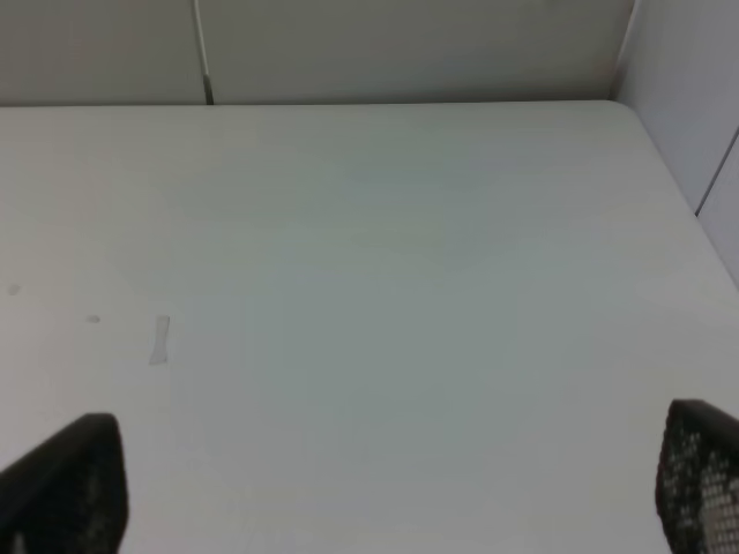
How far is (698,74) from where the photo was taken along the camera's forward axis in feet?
1.95

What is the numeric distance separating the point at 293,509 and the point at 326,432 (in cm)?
5.2

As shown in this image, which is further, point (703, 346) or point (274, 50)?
point (274, 50)

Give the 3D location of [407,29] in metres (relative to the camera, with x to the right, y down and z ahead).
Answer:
(0.034, -0.243, 0.688)

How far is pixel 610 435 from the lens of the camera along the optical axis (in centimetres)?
43.5

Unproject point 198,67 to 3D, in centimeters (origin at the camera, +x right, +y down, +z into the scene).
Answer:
(-17.1, -20.8, 69.7)

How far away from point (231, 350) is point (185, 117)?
0.30 metres

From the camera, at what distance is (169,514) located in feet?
1.27

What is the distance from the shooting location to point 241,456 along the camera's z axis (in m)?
0.41

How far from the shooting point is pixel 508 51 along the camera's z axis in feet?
2.35

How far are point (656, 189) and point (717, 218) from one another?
61mm

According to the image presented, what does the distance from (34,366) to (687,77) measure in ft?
1.84

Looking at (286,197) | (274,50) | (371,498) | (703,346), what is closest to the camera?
(371,498)

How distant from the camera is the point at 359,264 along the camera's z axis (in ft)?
1.74

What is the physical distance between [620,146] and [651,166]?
0.122 ft

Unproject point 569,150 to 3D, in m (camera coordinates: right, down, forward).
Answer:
(0.181, -0.117, 0.648)

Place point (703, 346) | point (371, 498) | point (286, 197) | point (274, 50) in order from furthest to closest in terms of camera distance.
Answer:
1. point (274, 50)
2. point (286, 197)
3. point (703, 346)
4. point (371, 498)

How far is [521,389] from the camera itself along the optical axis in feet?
1.50

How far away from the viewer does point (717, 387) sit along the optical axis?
465 mm

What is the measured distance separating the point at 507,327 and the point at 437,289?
59mm

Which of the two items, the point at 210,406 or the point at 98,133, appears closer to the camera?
the point at 210,406

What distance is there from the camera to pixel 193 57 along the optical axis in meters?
0.69

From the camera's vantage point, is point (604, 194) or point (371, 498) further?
point (604, 194)
